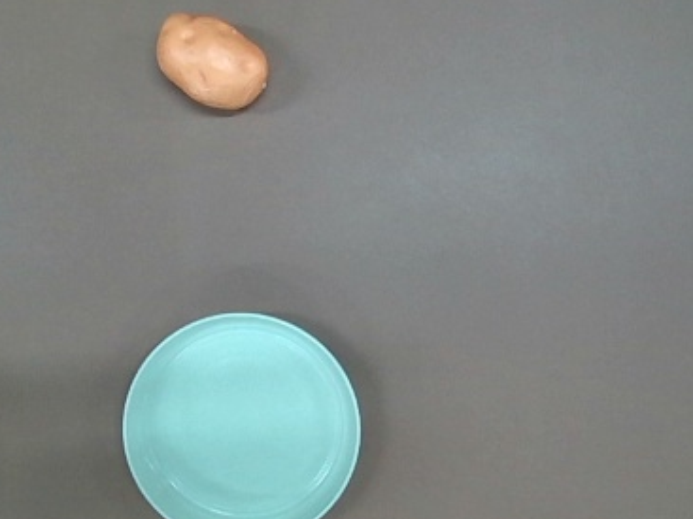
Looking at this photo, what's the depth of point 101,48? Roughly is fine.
about 62 centimetres

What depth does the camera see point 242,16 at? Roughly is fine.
about 62 centimetres

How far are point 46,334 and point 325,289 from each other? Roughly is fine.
about 25 centimetres

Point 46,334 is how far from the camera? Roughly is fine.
about 63 centimetres

